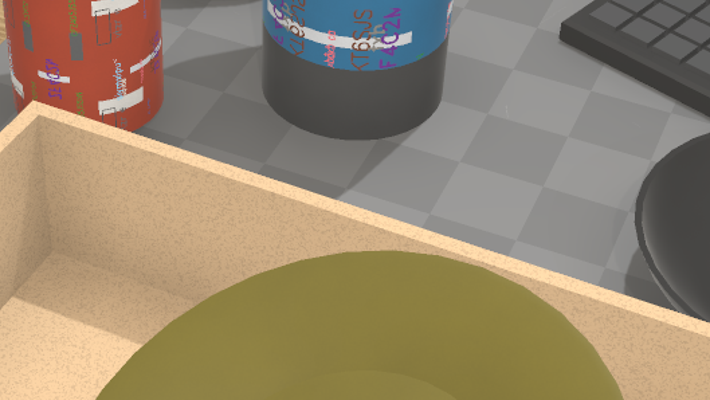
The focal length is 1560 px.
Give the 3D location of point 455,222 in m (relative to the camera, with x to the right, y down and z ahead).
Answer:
(0.044, 0.010, 0.682)

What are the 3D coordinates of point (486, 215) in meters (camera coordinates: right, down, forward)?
(0.058, 0.007, 0.686)

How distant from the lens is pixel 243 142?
0.716 metres

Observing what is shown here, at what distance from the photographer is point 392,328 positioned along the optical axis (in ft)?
1.646

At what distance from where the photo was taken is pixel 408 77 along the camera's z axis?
0.706 meters

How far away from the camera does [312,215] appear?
0.574 m

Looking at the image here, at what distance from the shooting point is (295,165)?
2.314 ft

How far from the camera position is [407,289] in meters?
0.506

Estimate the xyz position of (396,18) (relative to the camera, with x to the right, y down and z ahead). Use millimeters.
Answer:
(18, -79, 680)

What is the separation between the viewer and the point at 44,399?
0.588 metres

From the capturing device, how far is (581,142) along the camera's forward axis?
2.391 ft

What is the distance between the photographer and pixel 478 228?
0.679 m
